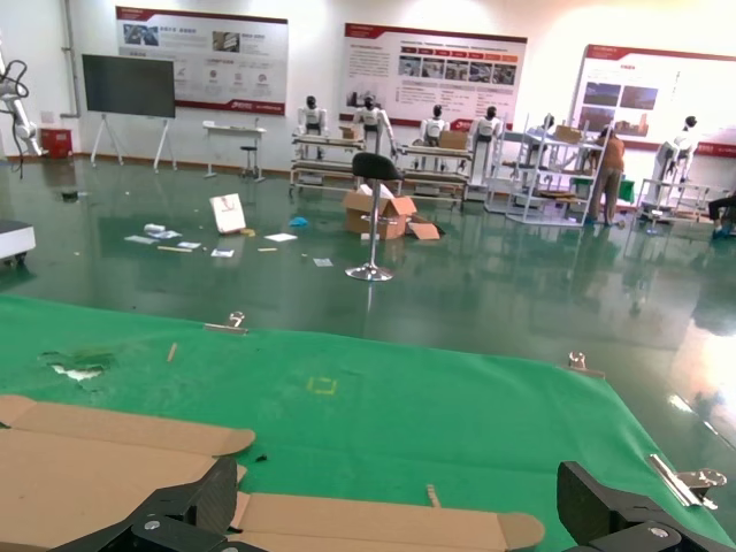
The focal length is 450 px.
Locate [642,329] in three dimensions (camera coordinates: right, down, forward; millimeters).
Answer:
(1739, 323, 2858)

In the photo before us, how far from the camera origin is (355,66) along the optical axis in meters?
5.606

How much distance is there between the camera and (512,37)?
5.274 m

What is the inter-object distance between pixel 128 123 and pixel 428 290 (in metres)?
5.079

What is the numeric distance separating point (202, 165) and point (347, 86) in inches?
88.27

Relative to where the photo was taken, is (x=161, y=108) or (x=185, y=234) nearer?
(x=185, y=234)

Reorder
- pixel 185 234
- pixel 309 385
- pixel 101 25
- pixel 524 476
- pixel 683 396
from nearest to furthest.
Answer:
pixel 524 476 → pixel 309 385 → pixel 683 396 → pixel 185 234 → pixel 101 25

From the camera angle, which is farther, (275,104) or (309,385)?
(275,104)

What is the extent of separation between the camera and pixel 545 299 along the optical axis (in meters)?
3.276

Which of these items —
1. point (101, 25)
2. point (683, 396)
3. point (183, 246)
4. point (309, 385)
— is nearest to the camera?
point (309, 385)

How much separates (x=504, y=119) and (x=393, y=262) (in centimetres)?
301.3

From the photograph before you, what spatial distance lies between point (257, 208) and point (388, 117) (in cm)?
216.8

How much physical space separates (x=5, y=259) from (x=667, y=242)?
6.001m

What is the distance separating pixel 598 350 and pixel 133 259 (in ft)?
10.454

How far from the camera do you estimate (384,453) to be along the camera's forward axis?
1.680ft

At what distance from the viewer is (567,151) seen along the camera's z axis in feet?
17.523

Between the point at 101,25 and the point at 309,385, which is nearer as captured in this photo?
the point at 309,385

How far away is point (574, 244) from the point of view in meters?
4.711

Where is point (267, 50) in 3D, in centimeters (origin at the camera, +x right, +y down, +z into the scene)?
(-129.0, -286.8, 560.4)

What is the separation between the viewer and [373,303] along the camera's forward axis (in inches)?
118.45

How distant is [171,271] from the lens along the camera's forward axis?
3.164 metres

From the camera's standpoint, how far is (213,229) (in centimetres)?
418.2

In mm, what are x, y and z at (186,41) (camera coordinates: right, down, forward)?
(-2306, -2980, 5607)
